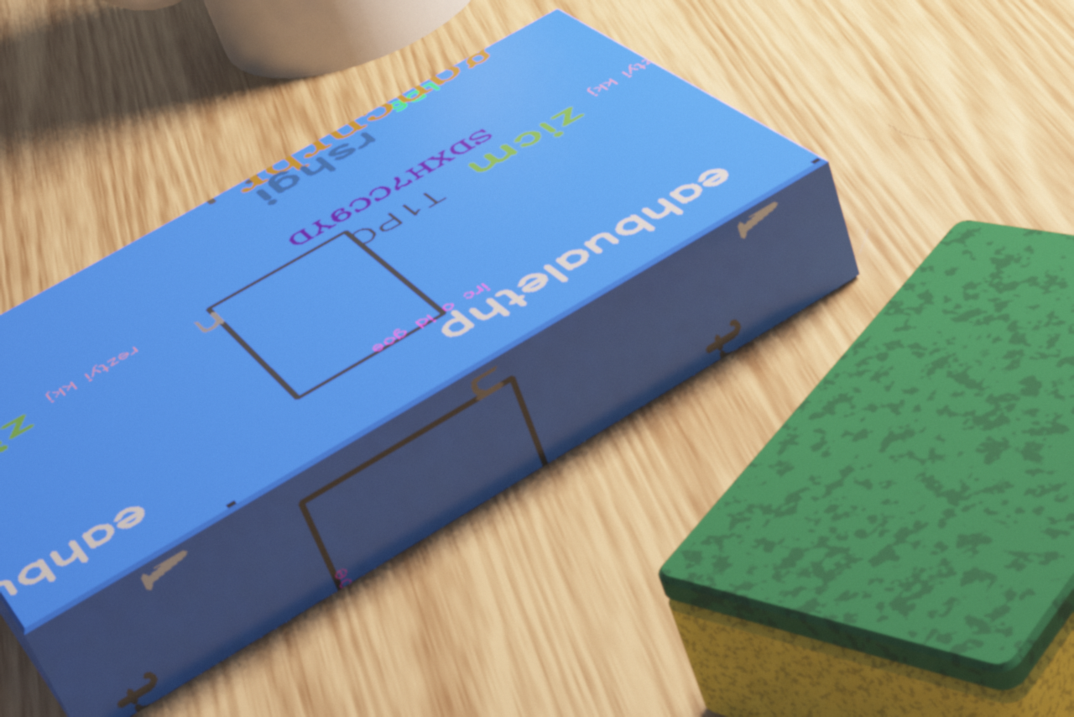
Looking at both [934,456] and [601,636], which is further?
[601,636]

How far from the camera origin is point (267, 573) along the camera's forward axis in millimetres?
516

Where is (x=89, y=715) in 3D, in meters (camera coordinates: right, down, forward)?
(-0.091, 0.073, 0.508)

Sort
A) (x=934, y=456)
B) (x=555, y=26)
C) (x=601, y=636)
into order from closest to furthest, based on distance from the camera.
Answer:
(x=934, y=456) < (x=601, y=636) < (x=555, y=26)

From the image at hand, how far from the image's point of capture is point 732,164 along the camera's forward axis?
0.554 metres

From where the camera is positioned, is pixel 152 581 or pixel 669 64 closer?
pixel 152 581

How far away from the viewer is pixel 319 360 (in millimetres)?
540

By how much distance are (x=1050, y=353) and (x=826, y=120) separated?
171 millimetres

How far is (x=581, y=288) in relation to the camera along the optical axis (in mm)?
532

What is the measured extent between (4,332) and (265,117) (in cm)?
14.6

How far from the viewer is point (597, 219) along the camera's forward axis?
55.3cm

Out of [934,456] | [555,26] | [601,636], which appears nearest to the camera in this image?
[934,456]

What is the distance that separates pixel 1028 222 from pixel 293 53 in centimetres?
25.0

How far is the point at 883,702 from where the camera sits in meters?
0.425

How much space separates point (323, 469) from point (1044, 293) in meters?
0.149

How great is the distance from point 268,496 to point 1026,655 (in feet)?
0.562

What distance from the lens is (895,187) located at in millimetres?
587

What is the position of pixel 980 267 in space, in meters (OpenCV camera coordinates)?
(0.087, -0.018, 0.490)

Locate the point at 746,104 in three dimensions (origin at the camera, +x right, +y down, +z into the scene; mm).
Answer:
(53, -65, 639)

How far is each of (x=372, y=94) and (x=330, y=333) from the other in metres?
0.172

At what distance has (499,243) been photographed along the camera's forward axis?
55.7 cm

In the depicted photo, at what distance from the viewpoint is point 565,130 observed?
1.932ft

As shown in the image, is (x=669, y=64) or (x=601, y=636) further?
(x=669, y=64)
